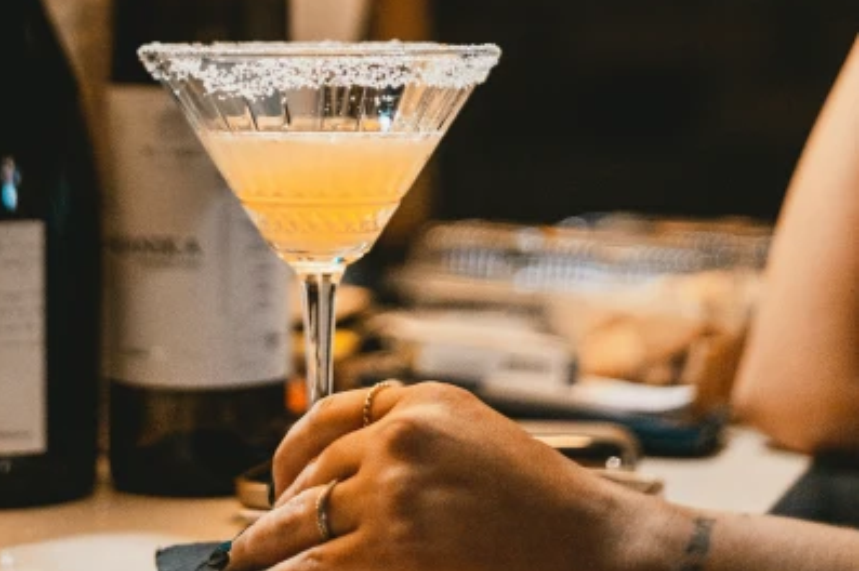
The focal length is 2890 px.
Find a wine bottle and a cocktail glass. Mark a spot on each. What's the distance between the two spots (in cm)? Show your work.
Wine bottle: pixel (163, 167), depth ≈ 104.2 cm
Cocktail glass: pixel (321, 145), depth ≈ 92.2 cm
Gap in the image plane ≈ 5.8 cm
Depth gap = 104.2 − 92.2 = 12.0 cm
Total distance = √(gap in the image plane² + depth gap²) = √(5.8² + 12.0²) = 13.3 cm
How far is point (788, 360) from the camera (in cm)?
112.8
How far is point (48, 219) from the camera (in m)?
1.033
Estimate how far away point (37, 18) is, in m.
1.077
